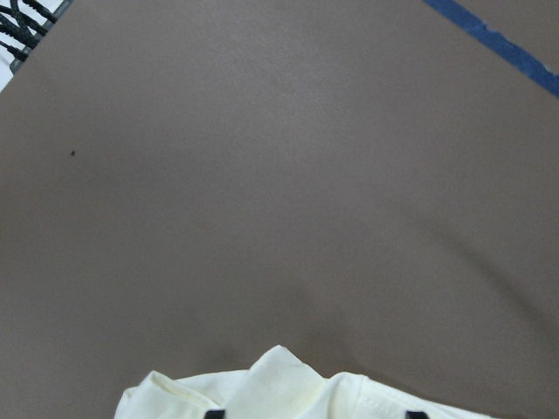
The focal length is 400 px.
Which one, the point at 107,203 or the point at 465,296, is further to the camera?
the point at 107,203

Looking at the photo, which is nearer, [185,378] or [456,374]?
[456,374]

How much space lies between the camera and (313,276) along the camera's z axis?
22.7cm

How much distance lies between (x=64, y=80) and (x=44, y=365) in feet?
0.622

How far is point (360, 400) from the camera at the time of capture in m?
0.203

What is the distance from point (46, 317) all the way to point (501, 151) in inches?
11.42

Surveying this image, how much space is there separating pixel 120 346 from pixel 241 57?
0.193 meters

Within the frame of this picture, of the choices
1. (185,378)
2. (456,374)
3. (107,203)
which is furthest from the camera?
(107,203)

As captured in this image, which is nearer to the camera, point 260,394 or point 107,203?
point 260,394

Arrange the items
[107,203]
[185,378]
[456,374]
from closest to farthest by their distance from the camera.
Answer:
[456,374] < [185,378] < [107,203]

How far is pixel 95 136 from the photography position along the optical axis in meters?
0.268

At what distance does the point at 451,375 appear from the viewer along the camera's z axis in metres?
0.206

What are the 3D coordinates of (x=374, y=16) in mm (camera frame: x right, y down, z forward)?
(55, -113, 236)

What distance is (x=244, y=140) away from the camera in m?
0.245

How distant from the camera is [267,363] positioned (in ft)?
0.708

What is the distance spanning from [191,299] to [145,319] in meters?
0.032

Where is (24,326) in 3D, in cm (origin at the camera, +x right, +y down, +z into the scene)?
(-16.8, 7.8, 26.3)

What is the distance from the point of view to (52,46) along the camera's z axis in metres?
0.283

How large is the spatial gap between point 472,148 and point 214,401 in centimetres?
19.8

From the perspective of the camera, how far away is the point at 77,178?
0.877 ft

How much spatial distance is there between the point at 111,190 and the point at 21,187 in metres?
0.070

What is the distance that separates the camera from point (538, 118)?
0.211m

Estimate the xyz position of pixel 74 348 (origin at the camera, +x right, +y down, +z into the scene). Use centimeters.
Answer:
(-12.9, 8.8, 25.3)
